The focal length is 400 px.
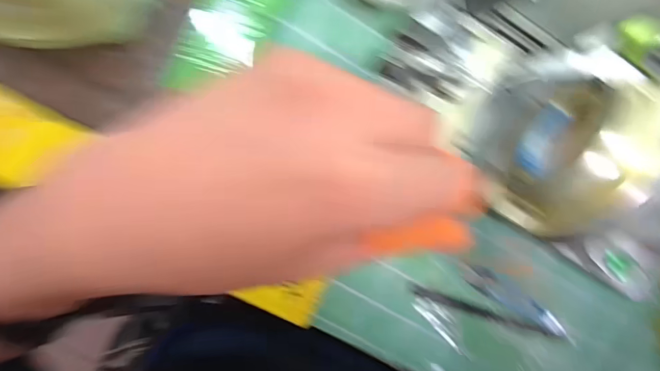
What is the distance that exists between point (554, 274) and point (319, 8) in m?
0.358

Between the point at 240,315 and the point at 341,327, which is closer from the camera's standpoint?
the point at 341,327

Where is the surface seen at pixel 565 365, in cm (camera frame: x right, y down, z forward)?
(24.8, 19.0, 42.0)

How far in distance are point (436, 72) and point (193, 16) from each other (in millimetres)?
228

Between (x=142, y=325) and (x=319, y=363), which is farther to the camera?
(x=319, y=363)

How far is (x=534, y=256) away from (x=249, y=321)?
31.7 centimetres

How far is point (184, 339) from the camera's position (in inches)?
17.38

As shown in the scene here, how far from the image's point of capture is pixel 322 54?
0.382 meters

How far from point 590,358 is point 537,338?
2.24 inches

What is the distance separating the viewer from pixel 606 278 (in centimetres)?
38.4

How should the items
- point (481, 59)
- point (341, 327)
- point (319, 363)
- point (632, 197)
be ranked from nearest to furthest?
point (632, 197) < point (481, 59) < point (341, 327) < point (319, 363)

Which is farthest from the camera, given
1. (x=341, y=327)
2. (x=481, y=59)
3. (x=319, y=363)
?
(x=319, y=363)

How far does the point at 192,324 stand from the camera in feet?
1.456

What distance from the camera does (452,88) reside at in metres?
0.259

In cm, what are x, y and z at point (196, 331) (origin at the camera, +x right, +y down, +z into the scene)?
(-14.9, 16.3, 44.4)

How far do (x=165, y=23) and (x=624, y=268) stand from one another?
491 mm

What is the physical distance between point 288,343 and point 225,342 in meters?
0.070

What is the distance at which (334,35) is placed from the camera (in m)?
0.377

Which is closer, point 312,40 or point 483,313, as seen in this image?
point 312,40

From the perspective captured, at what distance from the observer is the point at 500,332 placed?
42.1cm

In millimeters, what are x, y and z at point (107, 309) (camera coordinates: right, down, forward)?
(-127, 71, 227)

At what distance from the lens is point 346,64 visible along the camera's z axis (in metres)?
0.381

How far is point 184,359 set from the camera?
17.27 inches
